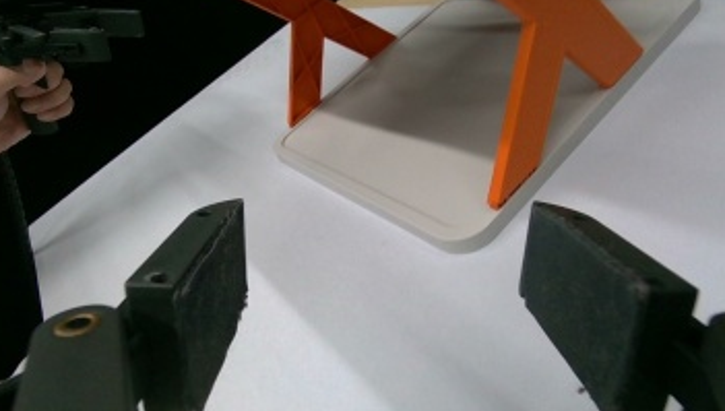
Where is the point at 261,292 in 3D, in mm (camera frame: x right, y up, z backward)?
(-68, -58, -297)

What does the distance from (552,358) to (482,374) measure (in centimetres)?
3.0

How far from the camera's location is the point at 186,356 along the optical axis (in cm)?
6.9

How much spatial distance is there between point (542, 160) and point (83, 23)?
0.416 m

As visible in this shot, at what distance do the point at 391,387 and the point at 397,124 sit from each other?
0.202 metres

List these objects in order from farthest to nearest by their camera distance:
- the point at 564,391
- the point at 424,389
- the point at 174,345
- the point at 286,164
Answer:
the point at 286,164
the point at 424,389
the point at 564,391
the point at 174,345

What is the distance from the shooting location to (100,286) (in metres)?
0.393

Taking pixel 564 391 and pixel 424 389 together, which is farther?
pixel 424 389

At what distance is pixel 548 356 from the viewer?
19.4cm

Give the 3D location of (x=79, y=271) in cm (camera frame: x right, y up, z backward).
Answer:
(-28.0, -6.6, -42.8)

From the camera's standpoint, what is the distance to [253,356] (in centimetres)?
26.2

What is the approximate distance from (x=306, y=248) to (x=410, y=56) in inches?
8.58

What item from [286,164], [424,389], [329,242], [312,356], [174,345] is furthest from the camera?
[286,164]

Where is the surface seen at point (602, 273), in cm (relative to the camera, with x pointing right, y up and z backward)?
(4.1, -1.2, -7.8)

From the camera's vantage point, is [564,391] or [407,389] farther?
[407,389]

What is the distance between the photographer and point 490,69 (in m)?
0.346

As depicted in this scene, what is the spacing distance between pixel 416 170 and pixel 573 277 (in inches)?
8.55

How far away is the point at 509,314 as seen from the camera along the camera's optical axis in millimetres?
214

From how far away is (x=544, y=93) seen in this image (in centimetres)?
23.1

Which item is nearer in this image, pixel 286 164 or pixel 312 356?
pixel 312 356

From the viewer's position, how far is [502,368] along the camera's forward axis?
19.8 cm

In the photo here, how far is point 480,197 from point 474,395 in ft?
0.355

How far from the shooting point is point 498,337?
0.683 feet
